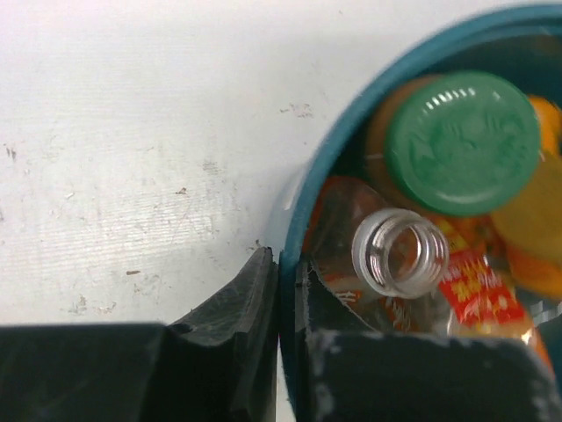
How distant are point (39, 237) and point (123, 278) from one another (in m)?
0.083

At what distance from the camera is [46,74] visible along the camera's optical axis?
37.3 centimetres

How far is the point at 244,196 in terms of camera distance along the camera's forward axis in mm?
406

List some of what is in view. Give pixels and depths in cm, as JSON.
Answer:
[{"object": "uncapped bottle", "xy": [399, 252], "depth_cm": 13.3}]

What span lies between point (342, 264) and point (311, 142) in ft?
0.976

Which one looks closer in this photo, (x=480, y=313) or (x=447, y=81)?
(x=447, y=81)

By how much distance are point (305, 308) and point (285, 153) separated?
1.124 ft

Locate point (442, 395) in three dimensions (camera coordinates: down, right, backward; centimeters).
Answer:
(1.5, 1.3, -2.9)

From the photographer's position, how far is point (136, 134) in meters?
0.387

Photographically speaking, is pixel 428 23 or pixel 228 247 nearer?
pixel 228 247

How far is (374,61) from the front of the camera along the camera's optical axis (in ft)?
1.484

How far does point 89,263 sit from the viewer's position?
14.51 inches

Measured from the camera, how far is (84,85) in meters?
0.380

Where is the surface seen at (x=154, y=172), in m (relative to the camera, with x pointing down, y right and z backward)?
(-0.038, -0.127, -0.388)

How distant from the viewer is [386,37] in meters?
0.458

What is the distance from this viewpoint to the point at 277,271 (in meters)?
0.119

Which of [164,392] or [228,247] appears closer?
[164,392]

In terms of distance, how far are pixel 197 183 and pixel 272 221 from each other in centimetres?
8.8
